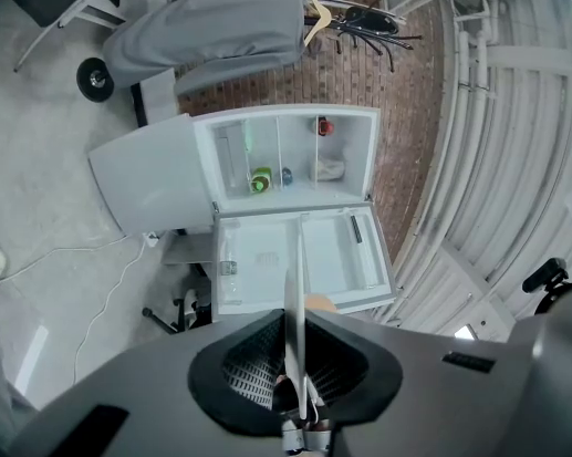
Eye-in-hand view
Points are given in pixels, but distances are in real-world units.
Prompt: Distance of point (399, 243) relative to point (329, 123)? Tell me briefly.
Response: The distance is about 70.0 inches.

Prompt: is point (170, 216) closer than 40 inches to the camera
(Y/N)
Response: Y

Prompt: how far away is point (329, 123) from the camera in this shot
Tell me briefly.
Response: About 27.9 inches from the camera.

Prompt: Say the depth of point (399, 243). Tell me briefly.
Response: Around 71.5 inches.

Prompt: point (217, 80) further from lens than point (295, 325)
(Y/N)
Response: Y

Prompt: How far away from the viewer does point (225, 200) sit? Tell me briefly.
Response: Depth: 34.1 inches.

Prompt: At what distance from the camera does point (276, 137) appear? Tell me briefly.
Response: The depth is 39.8 inches.

